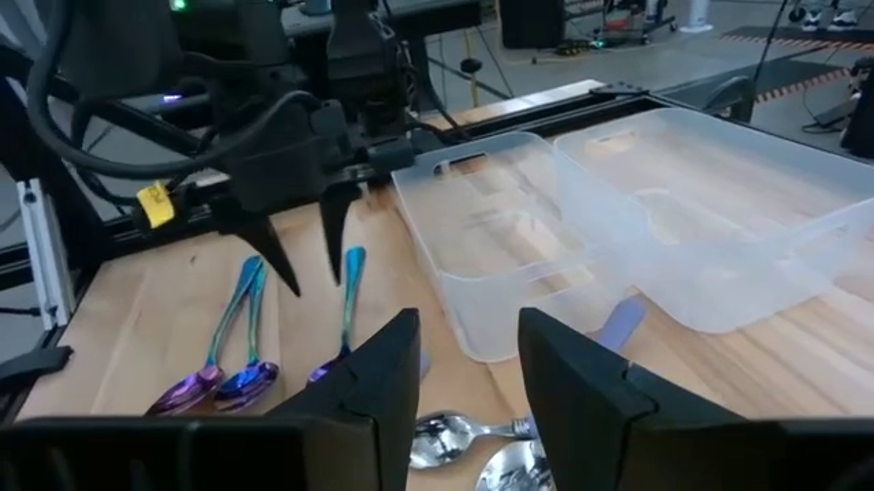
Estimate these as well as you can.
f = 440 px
Splitting the image down the middle and listing items per half, on which half's list, left or right, does the iridescent spoon near column 198, row 383 not appear?
Answer: Right.
If a gripper meant to grasp the rightmost of the iridescent spoon near column 198, row 383 or the slim blue-teal handle near column 357, row 254 in the image slipped onto the other one, which did it end up grasping?
Answer: The iridescent spoon.
